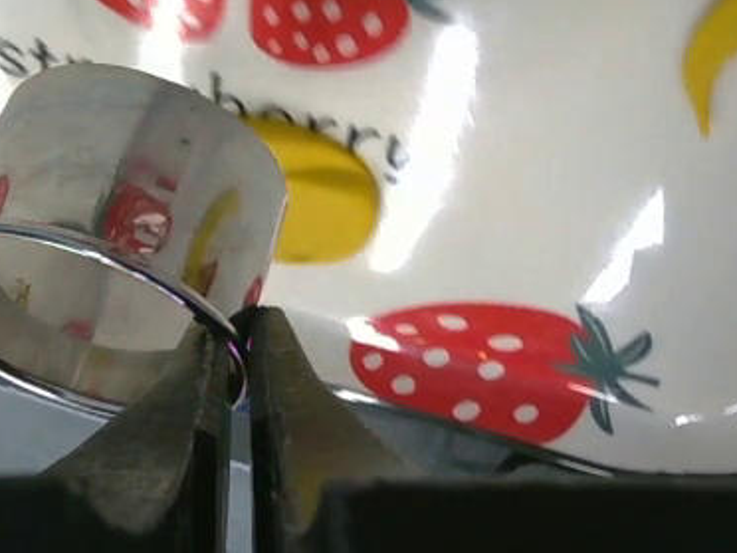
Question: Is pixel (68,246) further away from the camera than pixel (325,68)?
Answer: No

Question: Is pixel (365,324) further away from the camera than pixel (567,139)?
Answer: Yes

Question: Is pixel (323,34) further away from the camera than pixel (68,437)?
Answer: No

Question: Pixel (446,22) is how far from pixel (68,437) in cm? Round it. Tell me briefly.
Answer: Best guess: 34 cm.

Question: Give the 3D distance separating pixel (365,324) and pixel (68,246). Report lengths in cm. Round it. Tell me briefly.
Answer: About 16 cm apart.

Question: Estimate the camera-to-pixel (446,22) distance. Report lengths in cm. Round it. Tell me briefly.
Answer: The depth is 17 cm.

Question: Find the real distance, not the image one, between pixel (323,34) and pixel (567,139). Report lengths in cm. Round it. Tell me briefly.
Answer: roughly 6 cm

